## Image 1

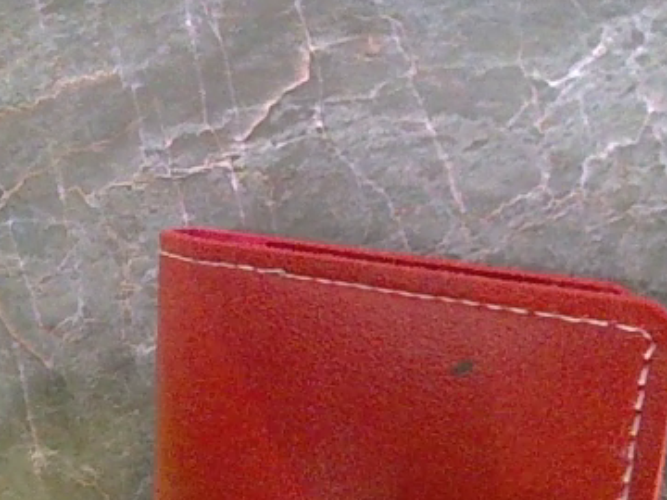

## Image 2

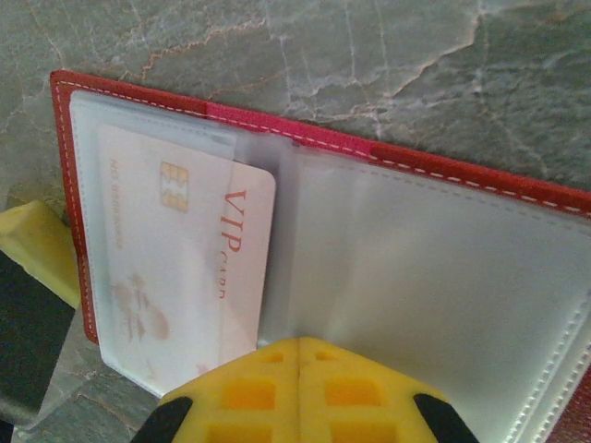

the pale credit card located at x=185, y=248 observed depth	0.102 metres
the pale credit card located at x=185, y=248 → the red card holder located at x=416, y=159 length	0.067 metres
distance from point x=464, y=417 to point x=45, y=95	0.157 metres
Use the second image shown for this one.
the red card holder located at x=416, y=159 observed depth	0.069 metres
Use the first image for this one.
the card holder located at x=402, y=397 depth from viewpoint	0.096 metres
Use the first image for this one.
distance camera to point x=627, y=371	0.085 metres
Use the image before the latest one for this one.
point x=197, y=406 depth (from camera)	0.111 metres
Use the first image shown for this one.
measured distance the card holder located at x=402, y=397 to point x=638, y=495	0.032 metres
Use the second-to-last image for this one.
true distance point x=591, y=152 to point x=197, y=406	0.068 metres
